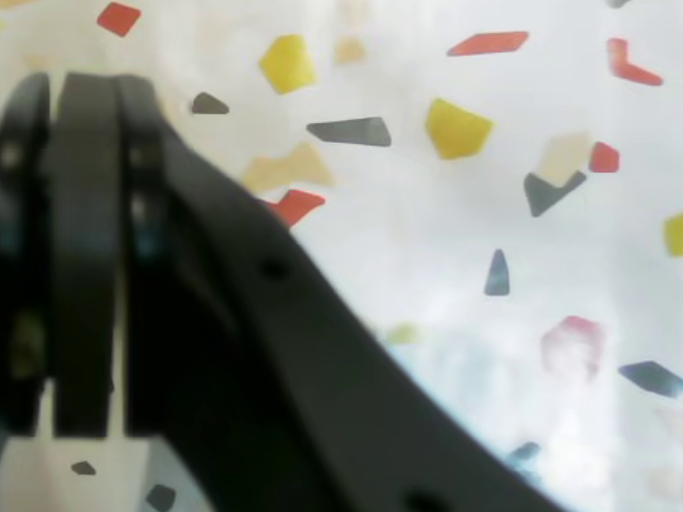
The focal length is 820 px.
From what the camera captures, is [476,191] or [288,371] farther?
[476,191]

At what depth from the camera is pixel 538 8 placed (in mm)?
179

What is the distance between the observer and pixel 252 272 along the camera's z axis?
0.273ft

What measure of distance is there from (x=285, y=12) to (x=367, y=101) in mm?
26

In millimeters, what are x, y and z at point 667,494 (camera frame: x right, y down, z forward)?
(61, 47, 191)

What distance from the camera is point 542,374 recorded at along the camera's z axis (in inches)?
7.40

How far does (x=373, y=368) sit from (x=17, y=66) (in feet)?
0.444

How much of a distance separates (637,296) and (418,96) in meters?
0.058

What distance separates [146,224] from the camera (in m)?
0.090

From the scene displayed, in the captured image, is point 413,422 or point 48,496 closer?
point 413,422

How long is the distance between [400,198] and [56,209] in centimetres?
10.5

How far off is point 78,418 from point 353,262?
0.098m

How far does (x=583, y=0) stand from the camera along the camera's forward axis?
178 millimetres

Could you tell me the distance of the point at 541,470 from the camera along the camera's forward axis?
191 mm

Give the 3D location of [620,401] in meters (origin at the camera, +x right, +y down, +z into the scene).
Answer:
(0.052, 0.028, 0.188)

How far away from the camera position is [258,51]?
0.179m

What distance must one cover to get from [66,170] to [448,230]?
107mm

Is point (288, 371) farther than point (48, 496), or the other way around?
point (48, 496)

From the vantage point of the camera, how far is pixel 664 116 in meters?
0.181

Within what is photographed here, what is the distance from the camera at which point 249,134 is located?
0.182 m

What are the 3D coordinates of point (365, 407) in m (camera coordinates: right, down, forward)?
(0.001, 0.012, 0.071)
